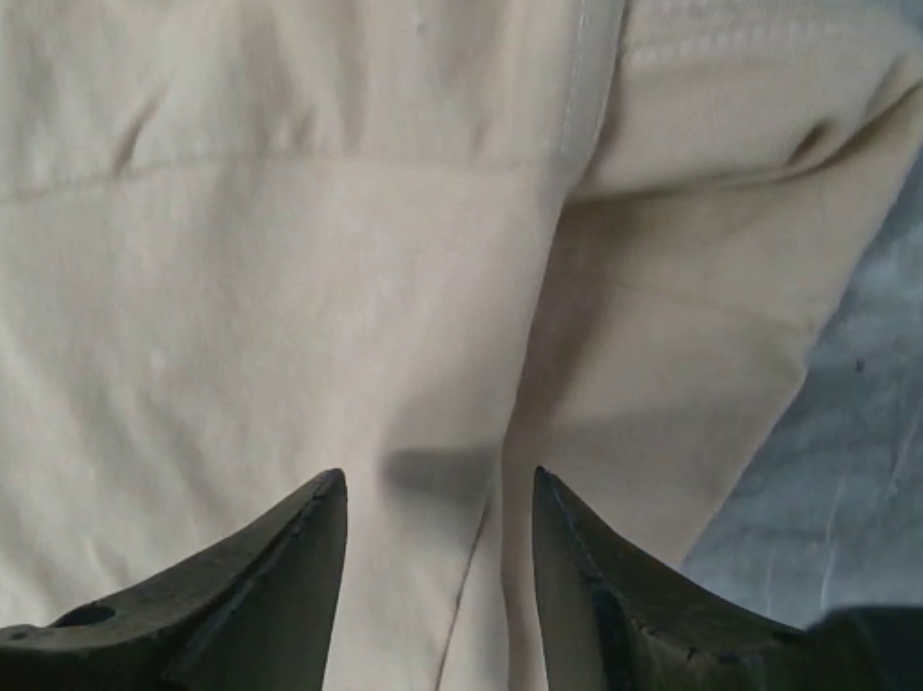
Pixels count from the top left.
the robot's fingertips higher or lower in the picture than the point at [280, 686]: higher
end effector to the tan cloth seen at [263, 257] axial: 2 inches
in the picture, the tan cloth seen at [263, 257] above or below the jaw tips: above
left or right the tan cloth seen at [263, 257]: left
